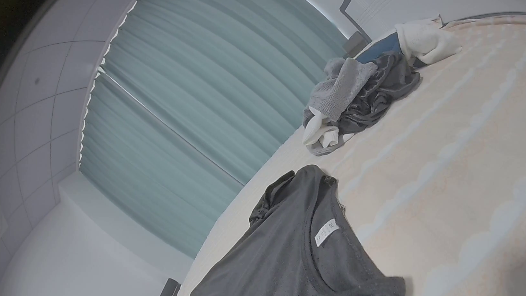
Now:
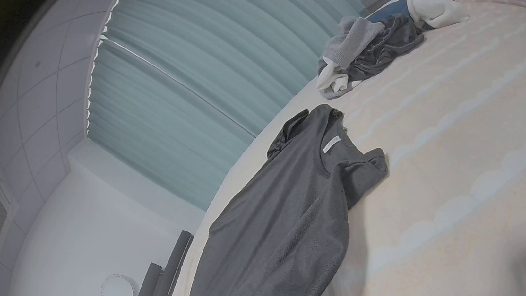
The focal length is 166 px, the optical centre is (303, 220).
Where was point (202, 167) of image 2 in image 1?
[190, 214]
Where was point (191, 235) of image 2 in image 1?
[178, 284]
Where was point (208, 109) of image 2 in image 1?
[197, 157]
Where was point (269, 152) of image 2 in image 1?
[251, 219]
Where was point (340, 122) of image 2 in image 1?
[333, 193]
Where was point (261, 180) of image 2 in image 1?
[242, 256]
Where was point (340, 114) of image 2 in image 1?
[334, 181]
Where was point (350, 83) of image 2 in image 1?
[341, 137]
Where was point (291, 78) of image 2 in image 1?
[278, 127]
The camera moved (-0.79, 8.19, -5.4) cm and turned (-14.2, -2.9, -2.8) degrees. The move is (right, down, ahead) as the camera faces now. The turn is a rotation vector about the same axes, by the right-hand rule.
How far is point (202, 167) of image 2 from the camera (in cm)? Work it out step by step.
In image 1: (190, 214)
Lens distortion: too large to triangulate
Depth ≈ 189.1 cm
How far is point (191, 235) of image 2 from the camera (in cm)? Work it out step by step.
In image 1: (178, 284)
Lens distortion: too large to triangulate
Depth ≈ 219.4 cm
